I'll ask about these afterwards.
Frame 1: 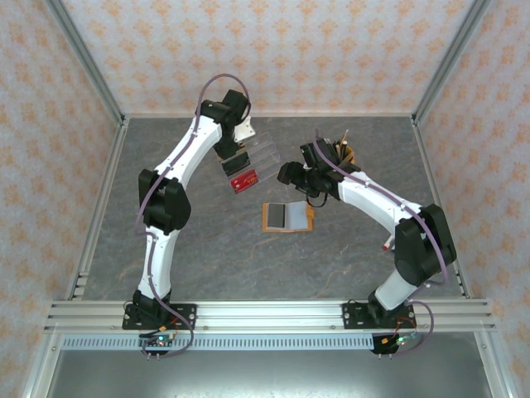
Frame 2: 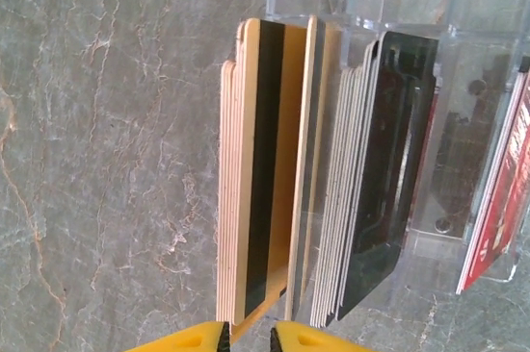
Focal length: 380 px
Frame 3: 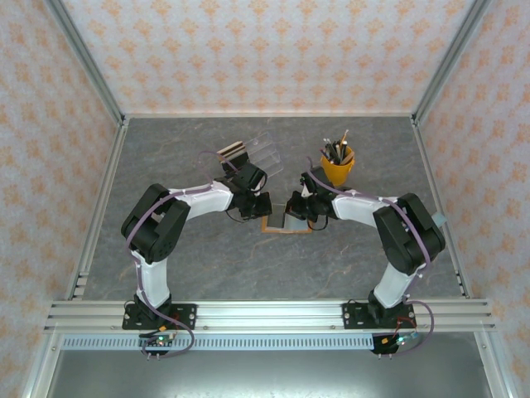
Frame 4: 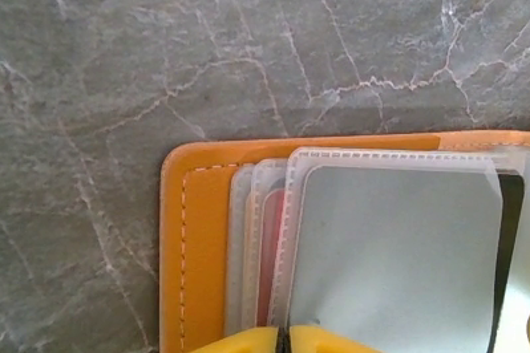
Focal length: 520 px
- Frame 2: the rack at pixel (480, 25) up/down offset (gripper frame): 69 mm up
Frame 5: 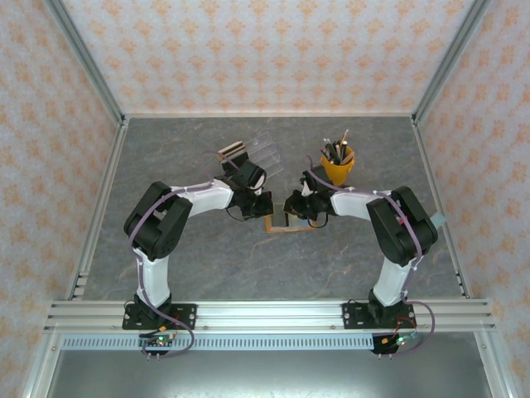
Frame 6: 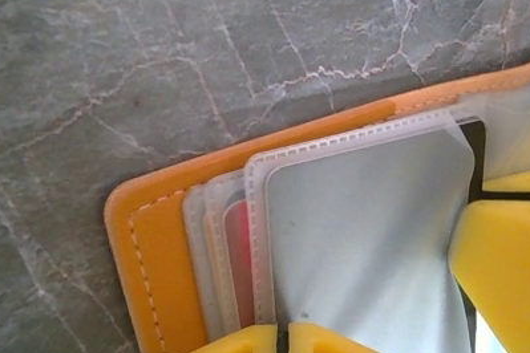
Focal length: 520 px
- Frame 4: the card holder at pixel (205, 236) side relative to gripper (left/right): left
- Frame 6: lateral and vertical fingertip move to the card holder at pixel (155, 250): 20 mm left, then 22 mm up
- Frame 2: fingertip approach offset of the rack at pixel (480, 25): 114 mm
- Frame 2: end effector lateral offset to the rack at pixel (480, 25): 101 mm right
